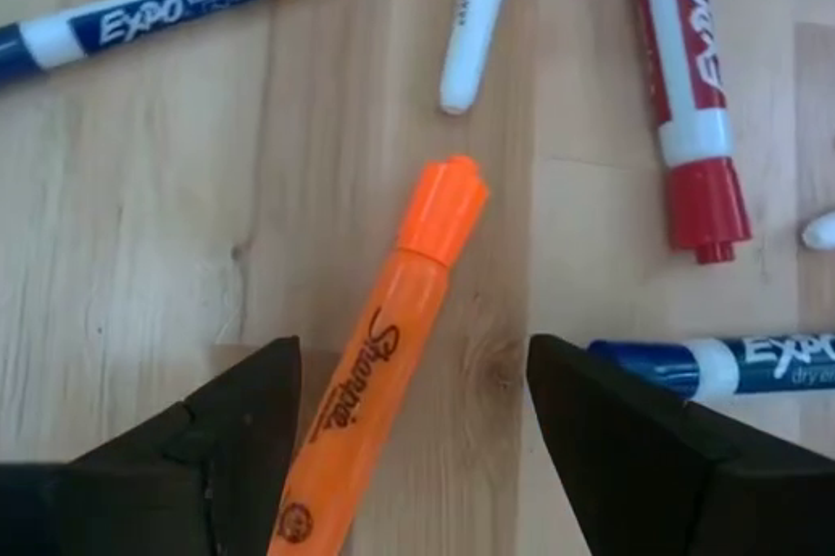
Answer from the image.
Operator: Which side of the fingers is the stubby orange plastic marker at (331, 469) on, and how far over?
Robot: left 1.9 centimeters
